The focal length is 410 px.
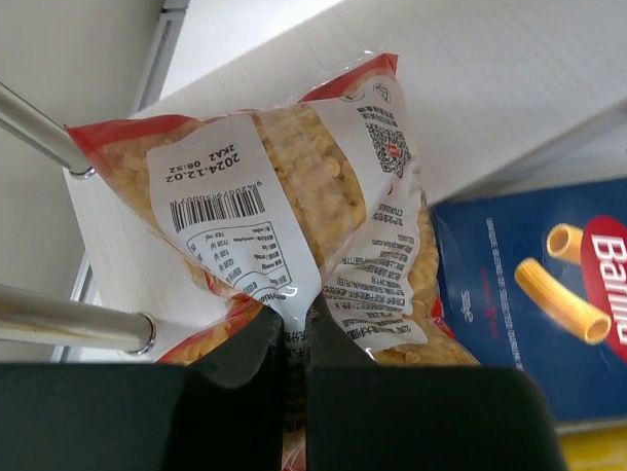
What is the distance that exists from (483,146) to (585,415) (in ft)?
0.57

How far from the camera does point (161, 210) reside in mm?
142

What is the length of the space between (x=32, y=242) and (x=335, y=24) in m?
0.34

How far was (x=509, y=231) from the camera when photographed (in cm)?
25.3

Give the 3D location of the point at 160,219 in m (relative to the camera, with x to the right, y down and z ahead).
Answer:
(-0.053, -0.006, 0.141)

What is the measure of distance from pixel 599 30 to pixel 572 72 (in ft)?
0.14

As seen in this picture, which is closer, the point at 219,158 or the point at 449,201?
the point at 219,158

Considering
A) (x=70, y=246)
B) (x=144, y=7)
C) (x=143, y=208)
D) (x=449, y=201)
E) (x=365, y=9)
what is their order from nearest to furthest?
(x=143, y=208) → (x=449, y=201) → (x=365, y=9) → (x=70, y=246) → (x=144, y=7)

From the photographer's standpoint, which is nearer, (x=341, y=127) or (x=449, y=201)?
(x=341, y=127)

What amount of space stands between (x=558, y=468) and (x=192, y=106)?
1.148ft

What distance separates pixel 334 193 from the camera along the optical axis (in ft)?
0.48

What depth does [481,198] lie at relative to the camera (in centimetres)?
26.1

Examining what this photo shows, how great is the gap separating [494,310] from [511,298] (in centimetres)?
1.2

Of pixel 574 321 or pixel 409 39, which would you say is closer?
pixel 574 321

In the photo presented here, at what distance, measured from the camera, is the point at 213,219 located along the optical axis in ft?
0.45

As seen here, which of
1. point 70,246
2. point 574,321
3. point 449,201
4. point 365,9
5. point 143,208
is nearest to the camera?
point 143,208

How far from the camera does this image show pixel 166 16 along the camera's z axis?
1.623 feet

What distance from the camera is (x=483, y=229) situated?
257mm

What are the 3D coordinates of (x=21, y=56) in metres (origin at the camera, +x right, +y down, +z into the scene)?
(-0.254, -0.156, 0.352)

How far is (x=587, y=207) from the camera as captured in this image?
247 millimetres

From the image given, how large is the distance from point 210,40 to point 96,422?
0.49 meters

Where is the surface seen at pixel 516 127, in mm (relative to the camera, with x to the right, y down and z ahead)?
(141, -75, 278)

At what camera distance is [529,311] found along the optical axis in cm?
24.1
